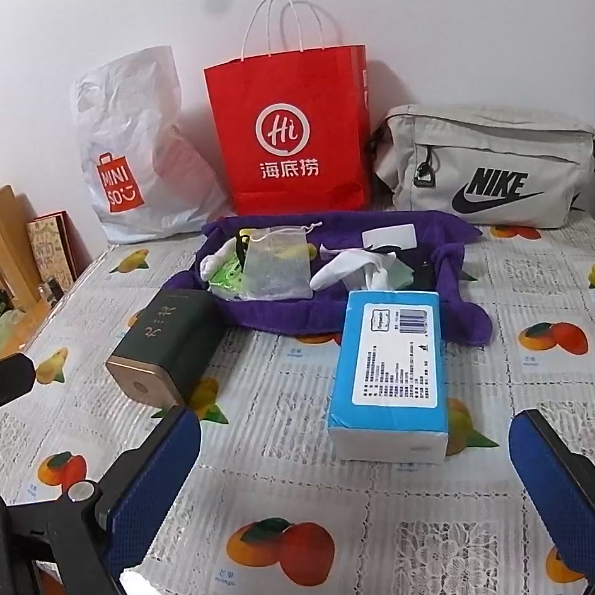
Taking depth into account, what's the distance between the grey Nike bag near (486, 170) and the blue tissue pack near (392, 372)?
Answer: ~0.371 m
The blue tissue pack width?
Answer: ~0.087 m
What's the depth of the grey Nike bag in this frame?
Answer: ~0.525 m
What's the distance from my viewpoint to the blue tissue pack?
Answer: ~0.304 m
